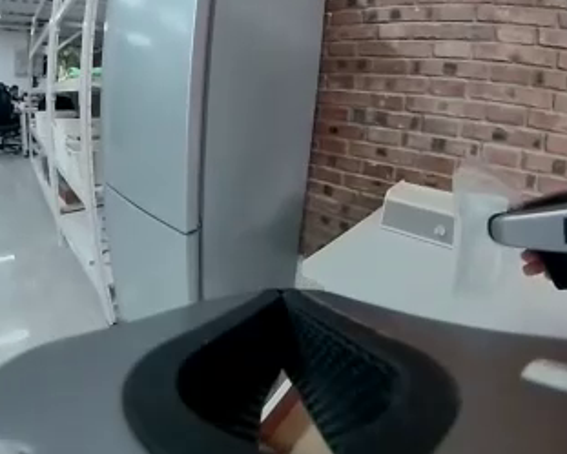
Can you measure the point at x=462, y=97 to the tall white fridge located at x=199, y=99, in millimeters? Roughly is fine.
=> 735 mm
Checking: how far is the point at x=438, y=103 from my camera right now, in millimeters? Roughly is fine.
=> 710 mm
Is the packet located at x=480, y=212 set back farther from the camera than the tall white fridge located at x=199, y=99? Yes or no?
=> no
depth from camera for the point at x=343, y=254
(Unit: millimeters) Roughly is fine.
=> 478 mm
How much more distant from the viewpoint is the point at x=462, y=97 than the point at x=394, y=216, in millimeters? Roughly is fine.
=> 109 mm
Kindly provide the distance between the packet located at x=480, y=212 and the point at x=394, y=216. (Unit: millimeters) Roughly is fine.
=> 374 mm
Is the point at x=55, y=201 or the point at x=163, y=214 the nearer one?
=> the point at x=163, y=214
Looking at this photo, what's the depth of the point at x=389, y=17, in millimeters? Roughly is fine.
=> 689 mm
